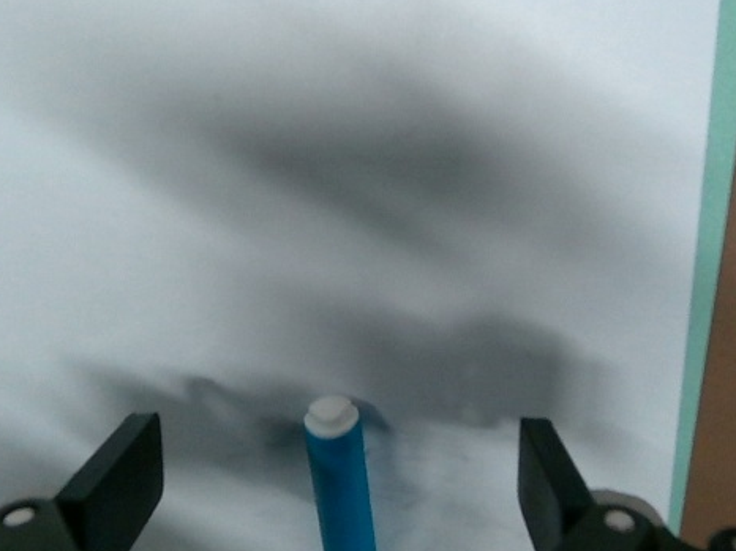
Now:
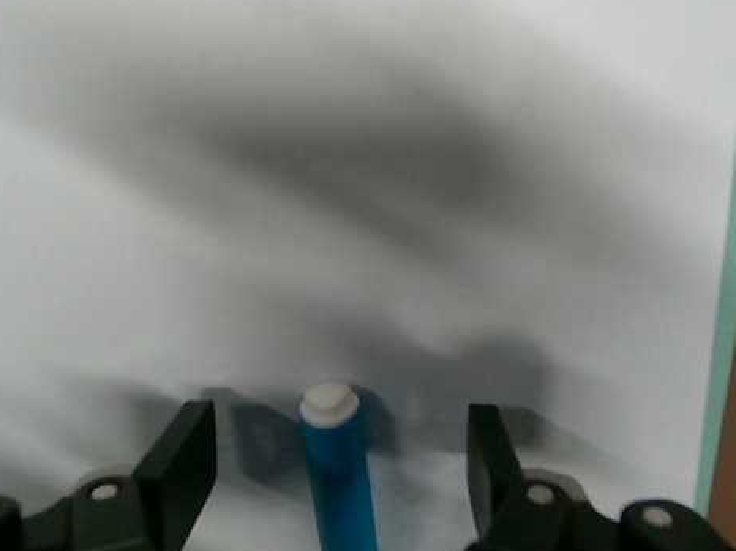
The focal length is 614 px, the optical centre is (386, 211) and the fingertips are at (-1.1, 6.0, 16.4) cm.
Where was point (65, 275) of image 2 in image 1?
[81, 269]
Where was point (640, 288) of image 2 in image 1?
[620, 278]
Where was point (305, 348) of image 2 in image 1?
[309, 336]
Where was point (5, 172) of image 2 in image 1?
[24, 171]
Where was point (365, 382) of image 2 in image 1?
[366, 373]
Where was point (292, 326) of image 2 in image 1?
[297, 318]
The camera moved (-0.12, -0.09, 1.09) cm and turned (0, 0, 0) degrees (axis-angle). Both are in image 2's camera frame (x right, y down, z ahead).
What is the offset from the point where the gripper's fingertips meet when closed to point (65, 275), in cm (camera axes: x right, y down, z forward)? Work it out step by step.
In image 1: (81, 269)
Lens distortion: small
Corrected for the turn = (81, 269) rotated by (0, 0, 0) degrees = (81, 269)
Parallax in x = 81 - 65 = 16 px
Pixels from centre = 81 - 386 = -305 px
Depth = (focal length * move right - pixels from centre * move ahead) / parallax = (614 * (-0.12) - (-305) * 1.09) / 16 = (-73.68 - (-332.45)) / 16 = 258.77 / 16 = 16.2 cm
Right of the camera = (x - centre x) * depth / focal length = (65 - 386) * 16.2 / 614 = -8.5 cm
Down from the camera = (y - centre y) * depth / focal length = (275 - 211) * 16.2 / 614 = 1.7 cm
From the fingertips = (right, down, depth) - fingertips = (-8.5, 1.7, 16.2) - (-1.1, 6.0, 16.4) = (-7.4, -4.3, -0.2) cm
Is that point where the fingertips would close? no
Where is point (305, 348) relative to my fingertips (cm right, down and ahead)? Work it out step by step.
In image 1: (309, 336)
Lens distortion: small, but there's too little parallax to triangulate reliably
Estimated depth ~ 15.9 cm
Right of the camera = (x - centre x) * depth / focal length = (305 - 386) * 15.9 / 614 = -2.1 cm
Down from the camera = (y - centre y) * depth / focal length = (348 - 211) * 15.9 / 614 = 3.5 cm
From the fingertips = (right, down, depth) - fingertips = (-2.1, 3.5, 15.9) - (-1.1, 6.0, 16.4) = (-1.0, -2.5, -0.5) cm
Is that point where the fingertips would close? no
